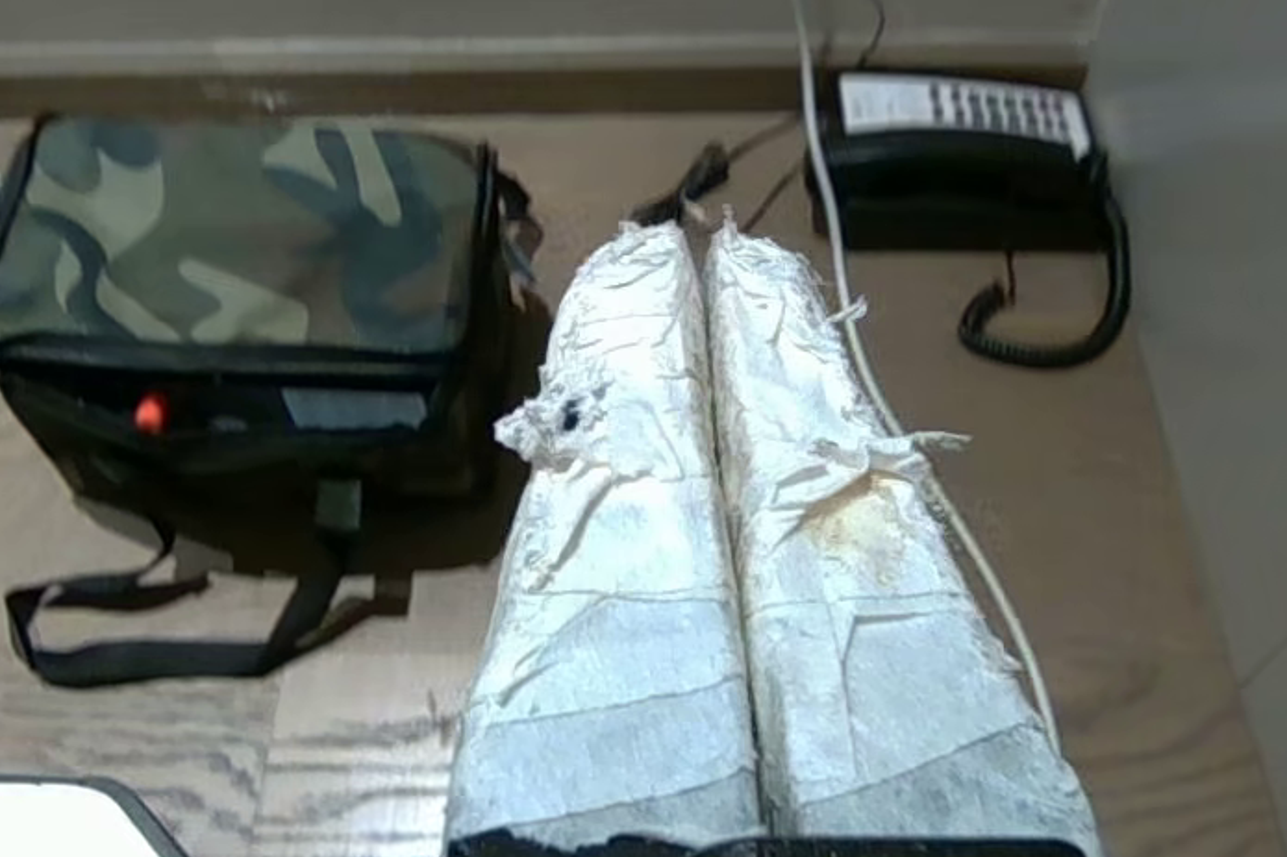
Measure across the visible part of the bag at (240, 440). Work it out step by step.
Real size ≈ 36.0 cm
Edges: (237, 677), (245, 122)
Apparent size = sqrt((245 - 237)^2 + (677 - 122)^2) = 555 px
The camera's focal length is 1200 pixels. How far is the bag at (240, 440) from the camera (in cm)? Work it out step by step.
Depth = focal length * real size / apparent size = 1200 * 36.0 / 555 = 77.8 cm
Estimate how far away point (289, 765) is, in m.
0.732
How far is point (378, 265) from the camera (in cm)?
73.1
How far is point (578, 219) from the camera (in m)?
0.986
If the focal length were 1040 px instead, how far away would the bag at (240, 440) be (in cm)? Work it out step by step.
Depth = focal length * real size / apparent size = 1040 * 36.0 / 555 = 67.5 cm
